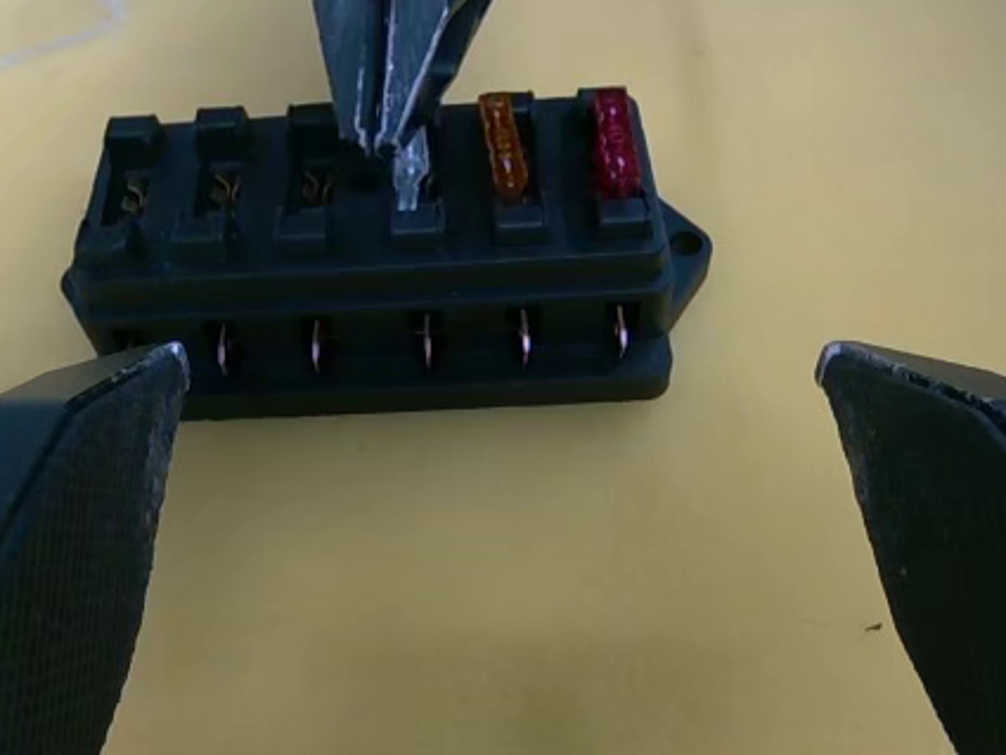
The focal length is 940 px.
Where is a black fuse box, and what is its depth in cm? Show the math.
Pixel: (249, 240)
Edges: (69, 271), (709, 239)
Size in pixels = √((709 - 69)² + (271 - 239)²) = 641 px
Real size ≈ 10.3 cm
Distance from the camera = focal length · real size / size in pixels = 940 · 10.3 / 641 = 15.1 cm
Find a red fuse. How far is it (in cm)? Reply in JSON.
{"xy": [616, 164], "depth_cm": 13.6}
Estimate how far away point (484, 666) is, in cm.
12.1
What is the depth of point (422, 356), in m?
0.146
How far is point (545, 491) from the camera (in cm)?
13.7
